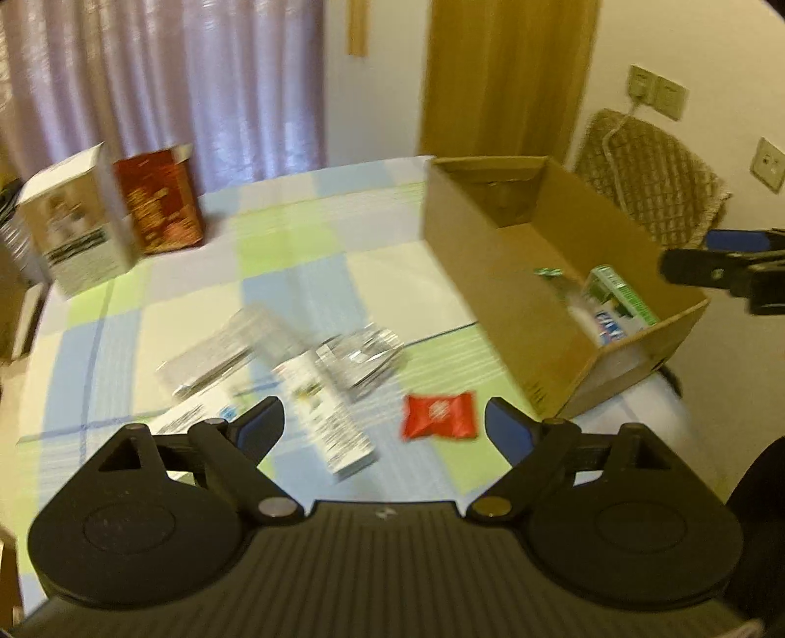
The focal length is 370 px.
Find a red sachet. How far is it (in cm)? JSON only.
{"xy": [439, 416], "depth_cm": 32.4}
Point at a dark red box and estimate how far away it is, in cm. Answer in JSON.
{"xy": [162, 201], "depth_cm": 42.8}
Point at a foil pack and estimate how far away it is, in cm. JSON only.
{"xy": [361, 361], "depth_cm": 35.2}
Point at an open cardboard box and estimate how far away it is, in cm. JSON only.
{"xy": [496, 275], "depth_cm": 35.7}
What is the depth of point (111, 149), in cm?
99.0
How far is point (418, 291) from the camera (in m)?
0.459
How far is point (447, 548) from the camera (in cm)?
5.0
